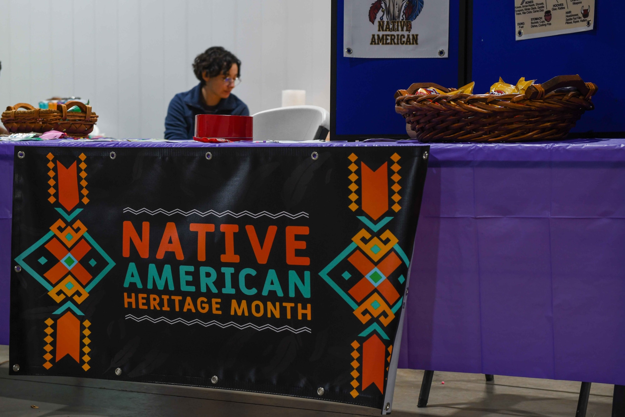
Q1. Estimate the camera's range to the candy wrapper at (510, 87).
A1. About 2.5 m.

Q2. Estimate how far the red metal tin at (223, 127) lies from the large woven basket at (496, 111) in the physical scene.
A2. About 0.9 m.

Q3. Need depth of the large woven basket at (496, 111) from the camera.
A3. About 2.5 m.

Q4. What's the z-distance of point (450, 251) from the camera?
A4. About 2.5 m.

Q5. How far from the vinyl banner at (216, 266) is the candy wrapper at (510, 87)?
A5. About 1.0 m.

